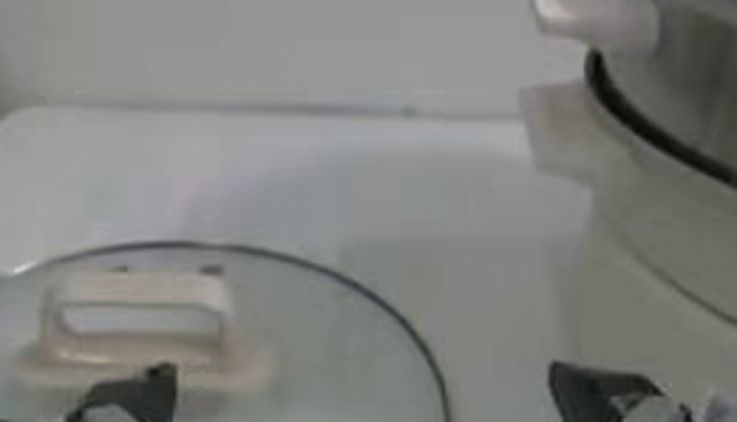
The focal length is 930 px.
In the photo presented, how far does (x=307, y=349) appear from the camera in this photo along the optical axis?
47.6cm

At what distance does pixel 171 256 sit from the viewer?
54.6cm

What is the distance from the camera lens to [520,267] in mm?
558

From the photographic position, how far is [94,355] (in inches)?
16.23

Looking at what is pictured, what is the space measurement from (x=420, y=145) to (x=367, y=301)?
213 mm

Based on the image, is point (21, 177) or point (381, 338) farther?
point (21, 177)

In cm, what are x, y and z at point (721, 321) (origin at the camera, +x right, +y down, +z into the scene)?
(13.0, 4.0, 35.5)

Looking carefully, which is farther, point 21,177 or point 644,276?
point 21,177

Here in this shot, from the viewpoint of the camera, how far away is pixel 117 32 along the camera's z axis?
719mm

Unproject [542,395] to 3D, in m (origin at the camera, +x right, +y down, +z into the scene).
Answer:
(0.083, 0.088, 0.460)

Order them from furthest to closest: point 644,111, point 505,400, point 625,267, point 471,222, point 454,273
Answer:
point 471,222 → point 454,273 → point 505,400 → point 625,267 → point 644,111

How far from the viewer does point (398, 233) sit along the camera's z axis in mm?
588

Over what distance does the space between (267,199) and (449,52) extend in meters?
0.202

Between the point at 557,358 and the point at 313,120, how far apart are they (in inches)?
12.53

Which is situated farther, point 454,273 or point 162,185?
point 162,185

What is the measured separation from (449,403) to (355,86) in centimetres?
35.6

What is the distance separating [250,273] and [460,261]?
4.93 inches

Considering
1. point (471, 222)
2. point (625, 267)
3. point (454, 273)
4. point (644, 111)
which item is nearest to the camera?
point (644, 111)

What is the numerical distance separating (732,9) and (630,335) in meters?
0.147

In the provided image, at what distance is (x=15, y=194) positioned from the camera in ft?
2.010

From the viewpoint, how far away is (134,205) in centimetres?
60.3

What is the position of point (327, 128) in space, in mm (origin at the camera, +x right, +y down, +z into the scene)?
(-33, -64, 716)

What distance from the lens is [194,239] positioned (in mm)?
570
